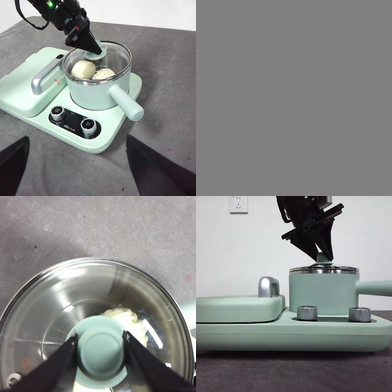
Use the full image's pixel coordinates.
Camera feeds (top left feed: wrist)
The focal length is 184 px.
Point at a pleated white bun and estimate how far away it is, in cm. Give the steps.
Position in the image: (103, 73)
Endpoints: (92, 76), (113, 71)
Apparent size = sqrt((113 - 92)^2 + (76 - 71)^2) = 22 px
True size ≈ 4.9 cm
Distance = focal length * true size / apparent size = 184 * 4.9 / 22 = 41.0 cm
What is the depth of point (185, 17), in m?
0.684
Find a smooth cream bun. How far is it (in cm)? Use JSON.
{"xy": [82, 69], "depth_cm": 44.0}
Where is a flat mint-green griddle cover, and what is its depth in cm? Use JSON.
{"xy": [22, 87], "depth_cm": 48.5}
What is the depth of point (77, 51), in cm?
46.6
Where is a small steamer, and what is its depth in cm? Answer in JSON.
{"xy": [96, 96], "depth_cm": 39.5}
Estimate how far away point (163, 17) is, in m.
0.727
